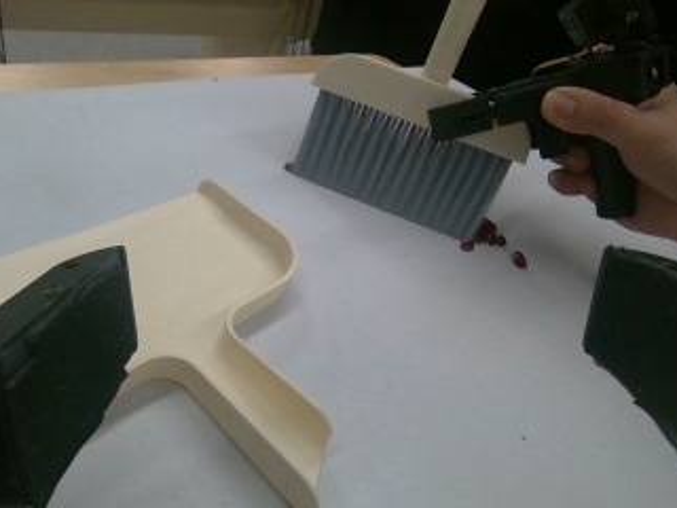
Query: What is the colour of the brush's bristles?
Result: Bluish grey
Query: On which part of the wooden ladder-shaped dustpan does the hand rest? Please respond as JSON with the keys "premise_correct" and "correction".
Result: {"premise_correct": false, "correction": "The dustpan is not ladder-shaped, and the hand is not resting on it; the hand is holding a black device beside the brush."}
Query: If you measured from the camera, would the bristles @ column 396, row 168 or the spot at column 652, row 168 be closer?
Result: spot at column 652, row 168
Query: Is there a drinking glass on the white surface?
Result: No, there is no drinking glass on the white surface.
